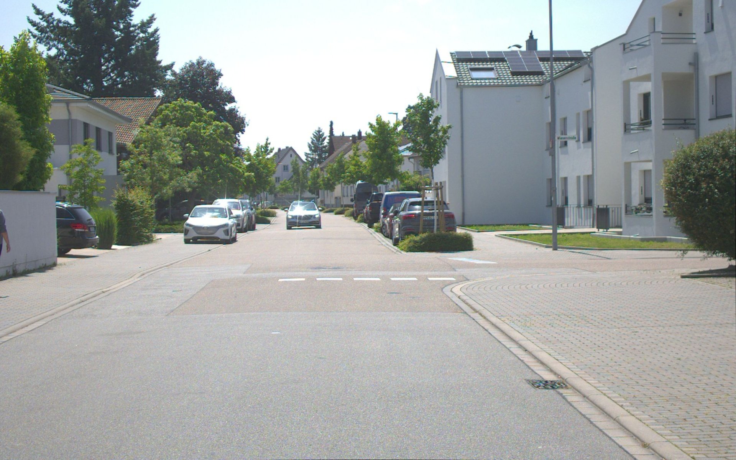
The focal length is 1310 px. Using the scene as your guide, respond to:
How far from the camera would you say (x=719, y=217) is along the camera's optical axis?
2392 centimetres

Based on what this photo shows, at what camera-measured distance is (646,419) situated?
30.0 feet

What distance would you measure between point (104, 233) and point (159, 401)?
90.5ft

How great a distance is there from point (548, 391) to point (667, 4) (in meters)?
38.8

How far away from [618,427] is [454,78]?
208 ft

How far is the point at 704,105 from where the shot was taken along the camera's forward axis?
153 feet

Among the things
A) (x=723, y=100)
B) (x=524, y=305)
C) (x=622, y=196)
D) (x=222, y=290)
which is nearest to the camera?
(x=524, y=305)

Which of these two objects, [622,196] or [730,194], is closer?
[730,194]

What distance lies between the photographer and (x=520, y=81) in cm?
6840

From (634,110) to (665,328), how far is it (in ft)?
106

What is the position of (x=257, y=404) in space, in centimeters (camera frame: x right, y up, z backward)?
(-81, -134, -986)

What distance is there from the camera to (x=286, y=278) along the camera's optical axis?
2448 centimetres

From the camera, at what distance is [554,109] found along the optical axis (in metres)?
68.6

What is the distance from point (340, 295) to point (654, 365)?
30.1 feet

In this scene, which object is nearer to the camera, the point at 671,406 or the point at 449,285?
the point at 671,406

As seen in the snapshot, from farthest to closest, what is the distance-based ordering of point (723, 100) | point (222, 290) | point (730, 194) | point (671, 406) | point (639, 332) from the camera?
point (723, 100), point (730, 194), point (222, 290), point (639, 332), point (671, 406)

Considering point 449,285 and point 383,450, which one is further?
point 449,285

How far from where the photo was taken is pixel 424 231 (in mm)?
38468

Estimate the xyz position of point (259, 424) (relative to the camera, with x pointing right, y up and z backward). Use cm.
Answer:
(-73, -136, -907)

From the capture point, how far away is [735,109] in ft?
138

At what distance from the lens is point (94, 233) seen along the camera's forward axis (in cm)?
3652

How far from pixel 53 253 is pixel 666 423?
23.1 m

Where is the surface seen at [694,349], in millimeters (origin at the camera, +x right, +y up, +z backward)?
(3291, -1228, -13147)
